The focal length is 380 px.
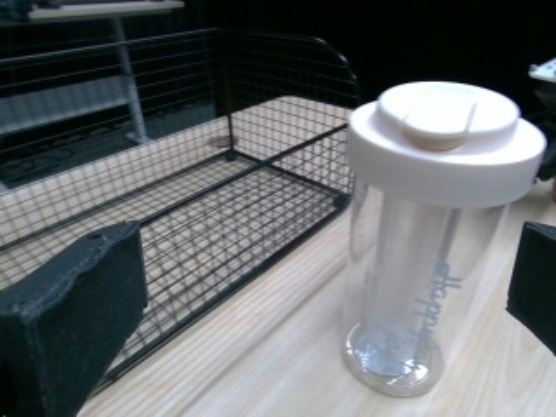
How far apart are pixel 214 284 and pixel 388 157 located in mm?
211

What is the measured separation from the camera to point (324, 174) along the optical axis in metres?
0.477

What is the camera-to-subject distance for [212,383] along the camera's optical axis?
243 mm

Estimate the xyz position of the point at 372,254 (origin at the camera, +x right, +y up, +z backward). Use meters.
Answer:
(0.047, -0.023, -0.184)

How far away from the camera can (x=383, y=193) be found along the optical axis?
6.29 inches

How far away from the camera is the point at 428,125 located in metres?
0.139

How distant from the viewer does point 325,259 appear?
34.1cm

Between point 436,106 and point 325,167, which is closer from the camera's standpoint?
point 436,106

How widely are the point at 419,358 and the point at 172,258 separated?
229 mm

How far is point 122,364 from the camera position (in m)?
0.249

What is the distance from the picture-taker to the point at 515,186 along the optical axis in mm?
144

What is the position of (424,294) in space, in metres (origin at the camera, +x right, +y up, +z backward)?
(0.071, -0.041, -0.178)

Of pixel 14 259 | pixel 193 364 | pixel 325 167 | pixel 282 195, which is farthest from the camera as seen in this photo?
pixel 325 167

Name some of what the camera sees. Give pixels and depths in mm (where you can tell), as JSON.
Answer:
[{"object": "smooth matt cream lid", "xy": [445, 138], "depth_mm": 136}, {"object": "clear glossy plastic bottle", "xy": [424, 287]}]

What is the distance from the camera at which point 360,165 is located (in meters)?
0.165

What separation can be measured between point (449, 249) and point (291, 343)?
147 millimetres

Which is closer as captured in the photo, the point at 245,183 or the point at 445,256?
the point at 445,256

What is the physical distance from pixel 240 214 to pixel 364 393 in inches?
8.66
